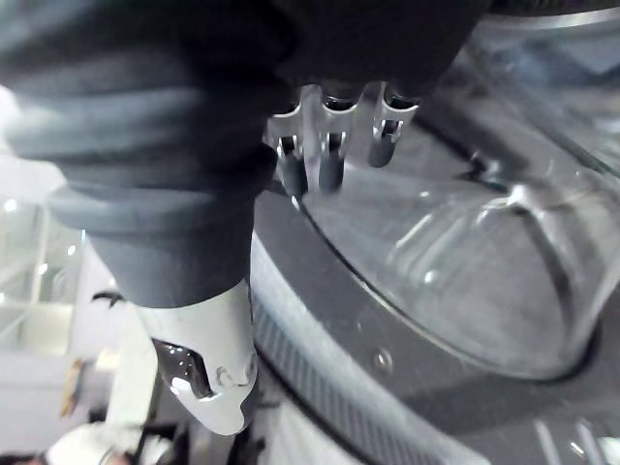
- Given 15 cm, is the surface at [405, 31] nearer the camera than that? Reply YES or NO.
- YES.
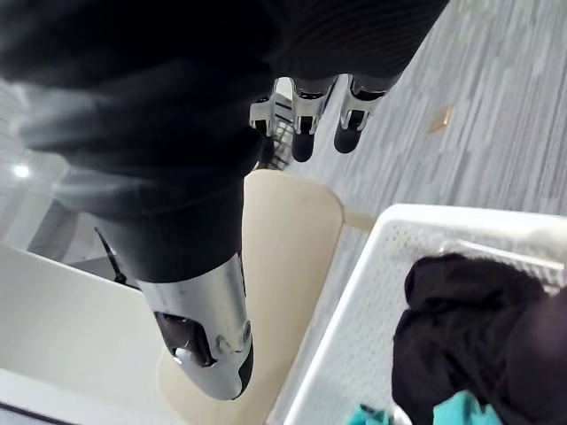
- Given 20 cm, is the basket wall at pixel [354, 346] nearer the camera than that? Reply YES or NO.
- NO.
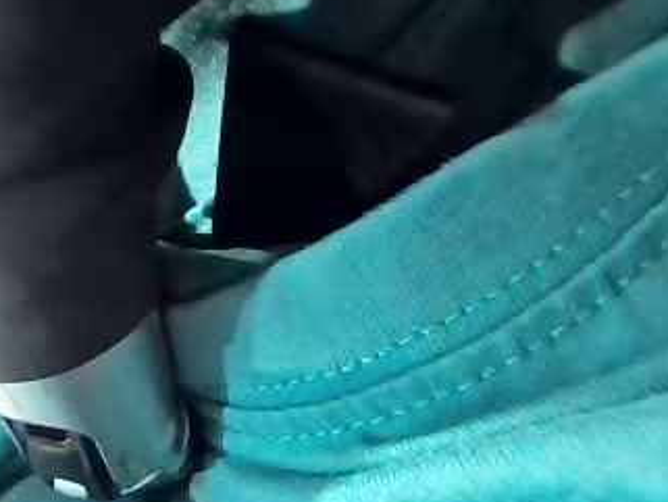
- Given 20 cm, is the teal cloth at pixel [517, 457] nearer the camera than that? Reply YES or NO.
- YES.
